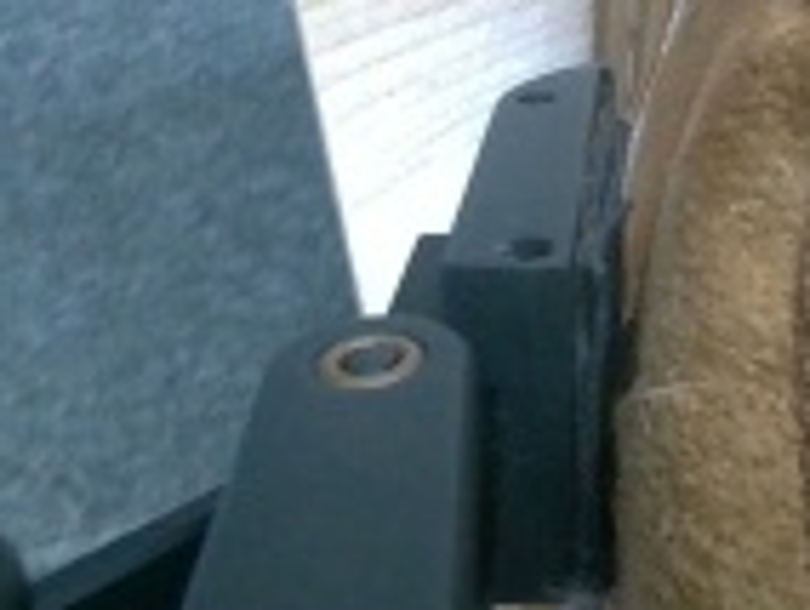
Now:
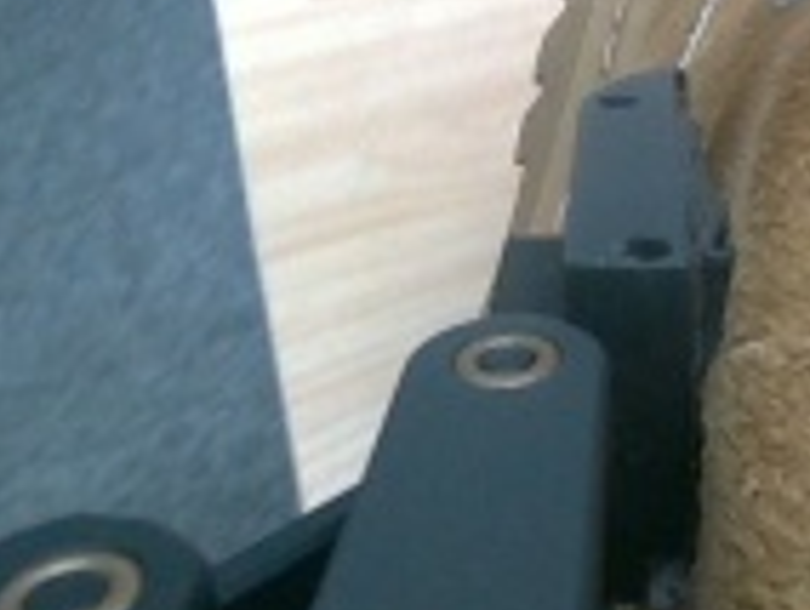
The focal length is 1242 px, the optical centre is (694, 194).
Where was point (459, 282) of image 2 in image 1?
out of view
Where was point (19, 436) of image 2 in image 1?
out of view
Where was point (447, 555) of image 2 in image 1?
on the gripper
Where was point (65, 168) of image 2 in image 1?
out of view
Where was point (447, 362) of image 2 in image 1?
on the gripper
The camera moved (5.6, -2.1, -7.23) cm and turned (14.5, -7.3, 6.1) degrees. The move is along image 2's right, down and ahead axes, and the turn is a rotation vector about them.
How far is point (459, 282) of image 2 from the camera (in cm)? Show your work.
Match in image 1: out of view, so can't triangulate
Depth ≈ 30.9 cm
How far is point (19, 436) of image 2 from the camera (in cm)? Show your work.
Match in image 1: out of view, so can't triangulate
Depth ≈ 94.8 cm
